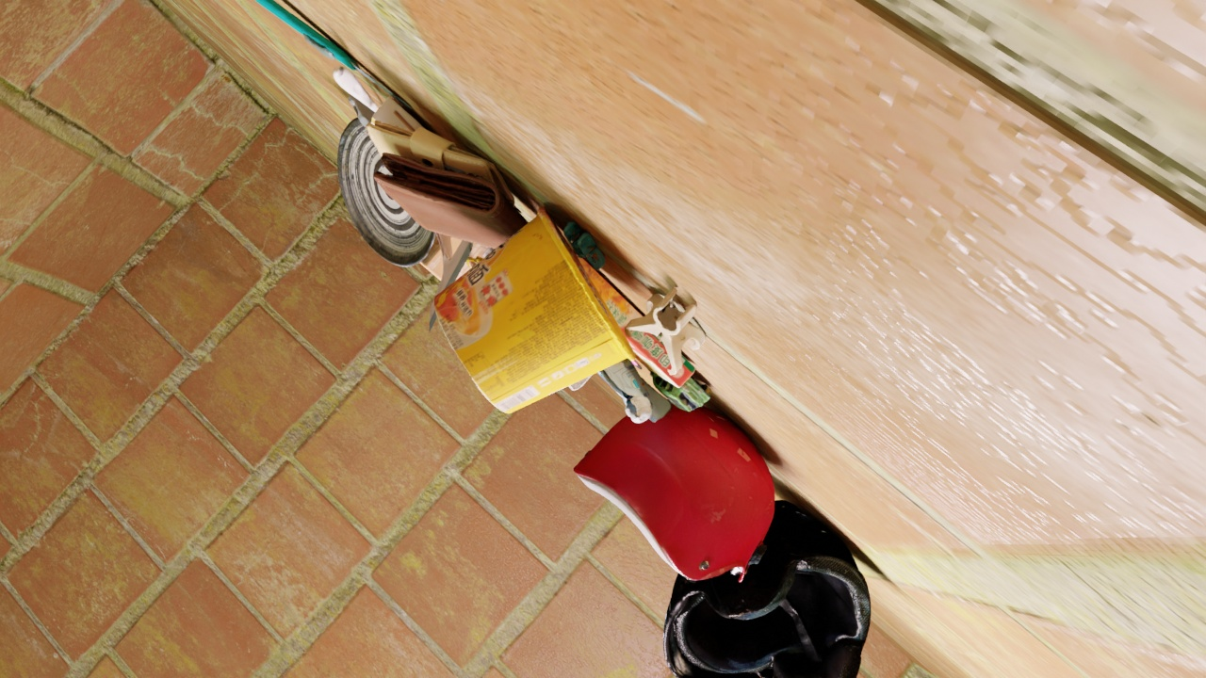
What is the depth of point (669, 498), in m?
0.875
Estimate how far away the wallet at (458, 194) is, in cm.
71.8
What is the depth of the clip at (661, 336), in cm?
61.0
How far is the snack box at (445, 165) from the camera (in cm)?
80.5
